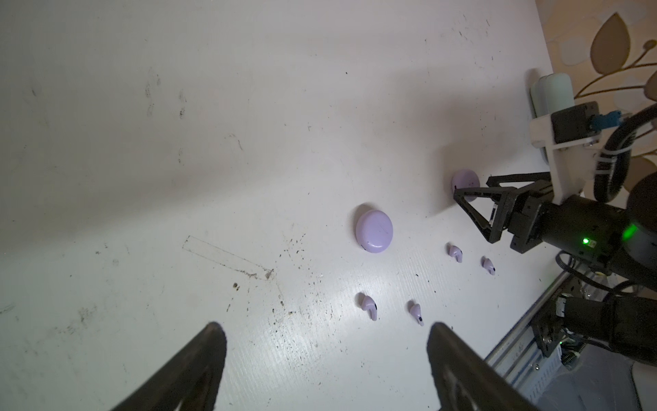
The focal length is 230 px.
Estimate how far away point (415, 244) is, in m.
0.32
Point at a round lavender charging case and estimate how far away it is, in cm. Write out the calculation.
Location: (374, 231)
Opposite edges: (359, 217), (390, 244)
Apparent size = √((390 - 359)² + (244 - 217)²) = 41 px
Real size ≈ 5.0 cm
Distance = focal length × real size / apparent size = 230 × 5.0 / 41 = 28.0 cm
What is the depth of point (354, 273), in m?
0.28
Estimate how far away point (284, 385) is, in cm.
23.5
